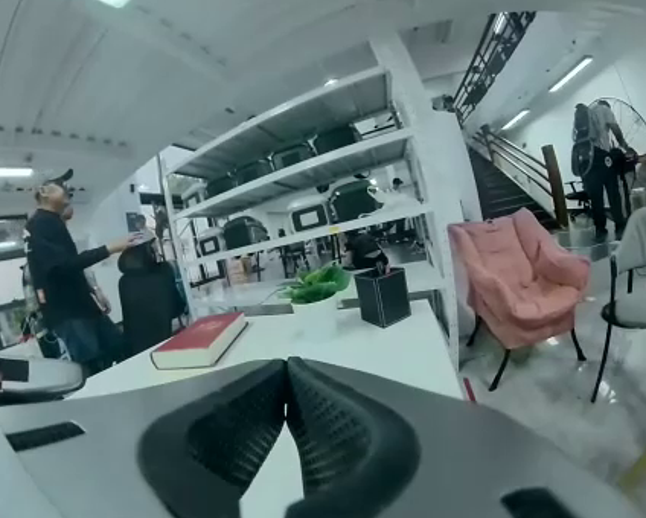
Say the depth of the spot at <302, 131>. ~181.0 cm.
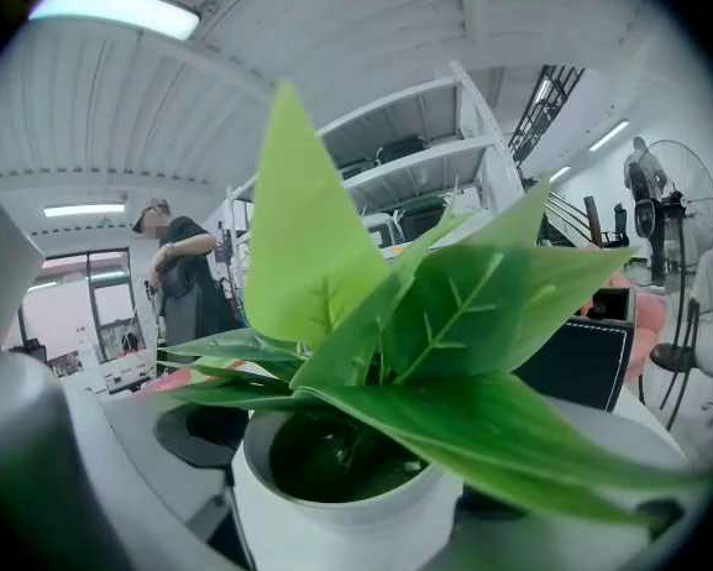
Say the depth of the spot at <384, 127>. ~107.8 cm.
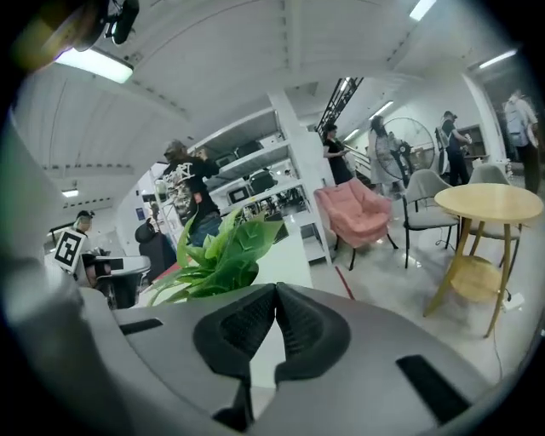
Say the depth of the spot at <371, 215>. ~131.0 cm.
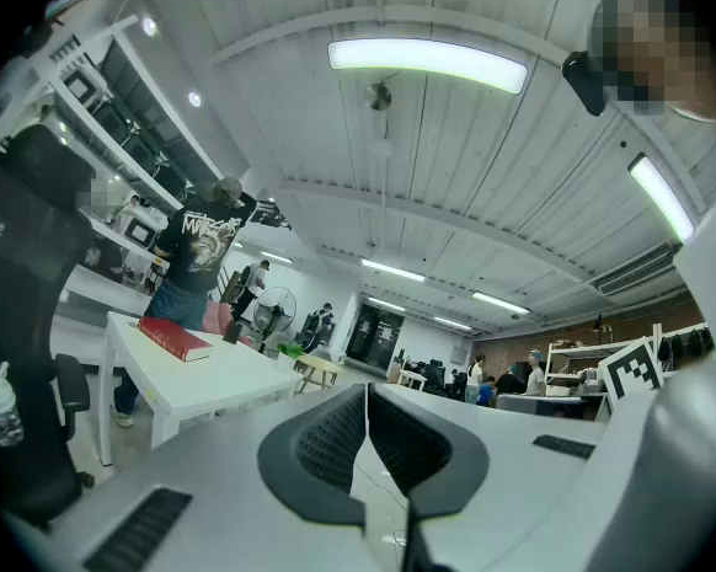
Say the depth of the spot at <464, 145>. ~141.2 cm.
